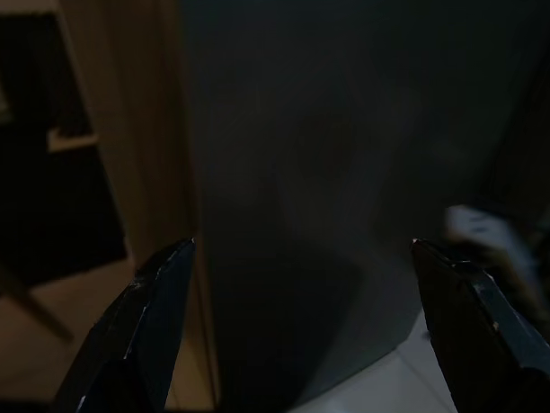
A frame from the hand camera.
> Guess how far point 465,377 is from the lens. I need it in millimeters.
79 mm
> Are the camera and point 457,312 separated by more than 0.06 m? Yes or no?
yes
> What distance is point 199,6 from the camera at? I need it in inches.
10.3 in
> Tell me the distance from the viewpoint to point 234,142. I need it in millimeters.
340 mm
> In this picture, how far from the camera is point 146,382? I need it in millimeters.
72 mm
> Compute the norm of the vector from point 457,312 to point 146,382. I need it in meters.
0.069 m
